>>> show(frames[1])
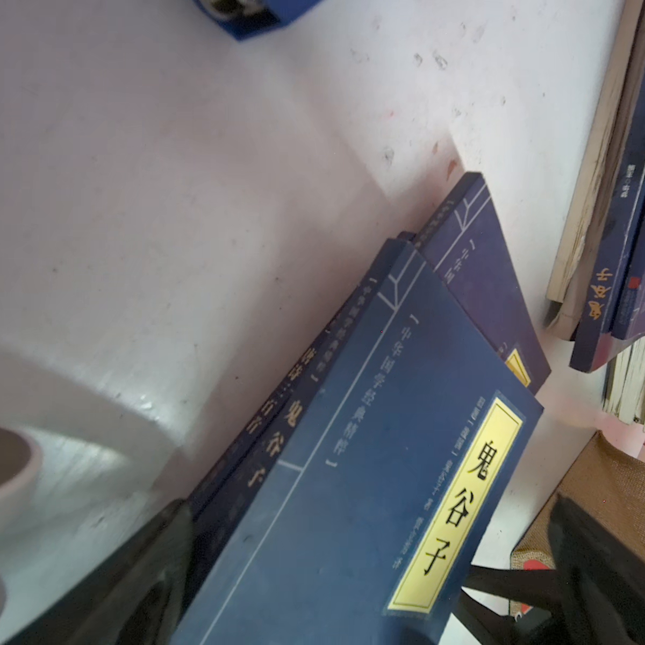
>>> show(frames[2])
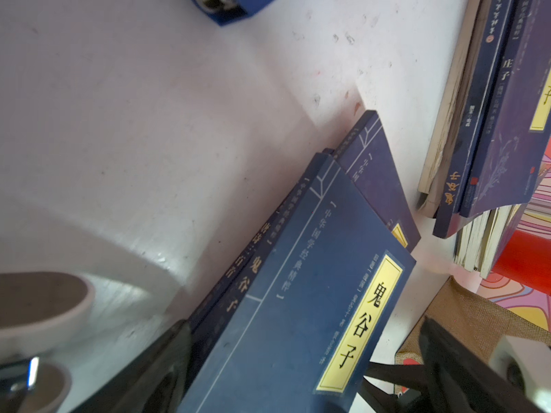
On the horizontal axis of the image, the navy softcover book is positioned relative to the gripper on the right.
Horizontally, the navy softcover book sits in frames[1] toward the right.
